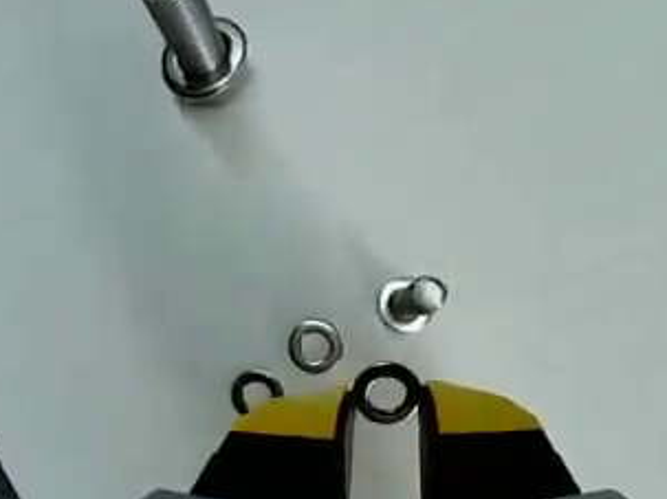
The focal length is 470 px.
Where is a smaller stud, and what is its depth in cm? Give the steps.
Position in the image: (412, 302)
Edge pixels: (411, 278), (411, 333)
Size in the image = 333 - 278 = 55 px
Actual size ≈ 2.0 cm
Distance from the camera = focal length · actual size / size in the image = 470 · 2.0 / 55 = 17.1 cm
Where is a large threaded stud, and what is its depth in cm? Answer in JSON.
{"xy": [192, 27], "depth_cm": 14.7}
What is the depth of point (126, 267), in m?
0.16
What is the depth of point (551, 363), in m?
0.16
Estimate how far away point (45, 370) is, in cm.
14.9
